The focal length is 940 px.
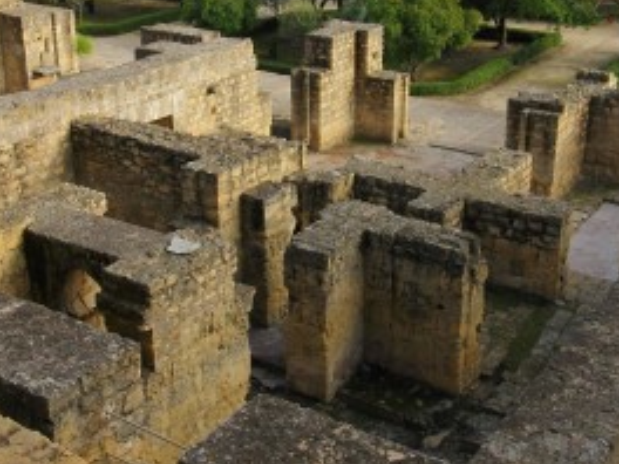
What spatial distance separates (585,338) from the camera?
605cm

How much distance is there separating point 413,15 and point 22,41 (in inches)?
384

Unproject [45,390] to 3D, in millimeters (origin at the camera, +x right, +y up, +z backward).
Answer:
(-1118, -667, -4076)

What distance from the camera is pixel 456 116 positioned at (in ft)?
71.9

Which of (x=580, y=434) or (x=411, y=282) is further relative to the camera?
(x=411, y=282)

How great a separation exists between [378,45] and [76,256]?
13.4 m

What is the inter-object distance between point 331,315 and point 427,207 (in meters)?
1.86

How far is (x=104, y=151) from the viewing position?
11.6 metres

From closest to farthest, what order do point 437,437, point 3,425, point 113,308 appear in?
point 3,425 < point 113,308 < point 437,437

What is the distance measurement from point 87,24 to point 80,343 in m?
28.7

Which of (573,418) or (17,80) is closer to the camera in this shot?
(573,418)

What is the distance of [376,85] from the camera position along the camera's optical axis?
19.4 metres

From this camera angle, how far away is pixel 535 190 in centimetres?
1528

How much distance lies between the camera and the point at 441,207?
972 cm

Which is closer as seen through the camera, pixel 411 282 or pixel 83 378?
pixel 83 378

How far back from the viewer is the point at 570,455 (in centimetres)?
495

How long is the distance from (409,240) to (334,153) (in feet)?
34.3

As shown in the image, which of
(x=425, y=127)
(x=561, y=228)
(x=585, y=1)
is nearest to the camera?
(x=561, y=228)

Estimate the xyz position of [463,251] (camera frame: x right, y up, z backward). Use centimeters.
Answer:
(138, -17, -840)

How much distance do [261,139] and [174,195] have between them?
1229mm

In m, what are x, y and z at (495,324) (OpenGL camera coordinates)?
(2.01, -0.98, -10.12)

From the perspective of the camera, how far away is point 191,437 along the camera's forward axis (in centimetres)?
706

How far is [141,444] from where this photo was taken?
5.20m
